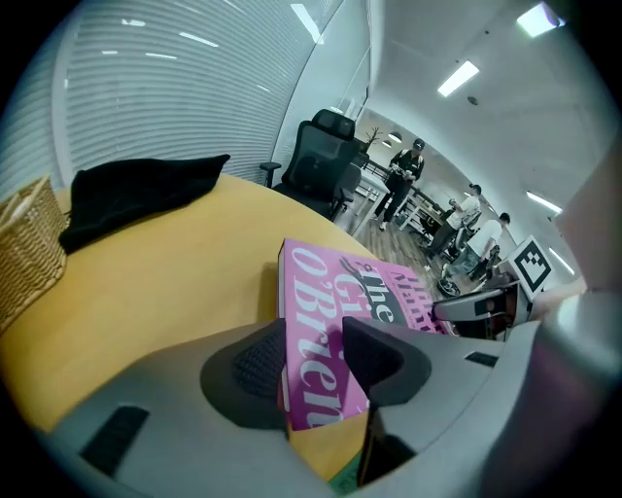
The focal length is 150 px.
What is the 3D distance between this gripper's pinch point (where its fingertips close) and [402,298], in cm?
10.2

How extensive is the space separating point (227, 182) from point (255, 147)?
0.639 metres

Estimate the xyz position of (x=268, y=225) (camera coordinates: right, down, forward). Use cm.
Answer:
(-7.1, -3.8, 23.6)

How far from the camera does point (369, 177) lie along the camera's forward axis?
59.82 inches

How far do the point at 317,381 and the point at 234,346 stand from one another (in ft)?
0.197

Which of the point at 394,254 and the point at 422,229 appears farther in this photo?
the point at 422,229

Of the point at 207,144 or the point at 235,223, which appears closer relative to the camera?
the point at 235,223

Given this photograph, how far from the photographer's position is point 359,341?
0.253 ft

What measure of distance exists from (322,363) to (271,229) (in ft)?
0.642

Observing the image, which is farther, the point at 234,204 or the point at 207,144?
the point at 207,144

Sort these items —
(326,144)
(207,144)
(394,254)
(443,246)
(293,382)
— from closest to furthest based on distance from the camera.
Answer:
(293,382) < (207,144) < (326,144) < (394,254) < (443,246)

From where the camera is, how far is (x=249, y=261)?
17.0 centimetres

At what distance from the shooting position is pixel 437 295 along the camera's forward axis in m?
1.785

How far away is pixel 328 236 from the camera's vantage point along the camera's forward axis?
282 mm

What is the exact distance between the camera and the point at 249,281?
151 millimetres

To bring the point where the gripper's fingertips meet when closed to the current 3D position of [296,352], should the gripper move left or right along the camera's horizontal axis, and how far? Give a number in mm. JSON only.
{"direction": "left", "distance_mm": 18}

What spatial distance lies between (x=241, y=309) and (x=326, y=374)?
93 mm

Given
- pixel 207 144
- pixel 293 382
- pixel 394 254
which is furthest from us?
pixel 394 254

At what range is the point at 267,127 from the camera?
2.328 feet

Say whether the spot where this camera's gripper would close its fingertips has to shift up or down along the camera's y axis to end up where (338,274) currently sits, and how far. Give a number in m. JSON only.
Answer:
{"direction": "up", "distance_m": 0.029}

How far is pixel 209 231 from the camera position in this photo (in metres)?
0.176

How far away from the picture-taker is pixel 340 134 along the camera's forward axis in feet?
3.149

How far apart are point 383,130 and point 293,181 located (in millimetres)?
3683

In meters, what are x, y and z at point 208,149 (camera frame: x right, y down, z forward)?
(-0.439, -0.422, 0.478)

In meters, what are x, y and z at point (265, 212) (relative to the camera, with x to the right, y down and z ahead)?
(-0.084, -0.066, 0.259)

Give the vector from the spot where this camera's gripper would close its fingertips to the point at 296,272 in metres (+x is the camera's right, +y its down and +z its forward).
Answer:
(-0.020, -0.033, 0.011)

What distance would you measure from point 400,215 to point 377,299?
414.0 cm
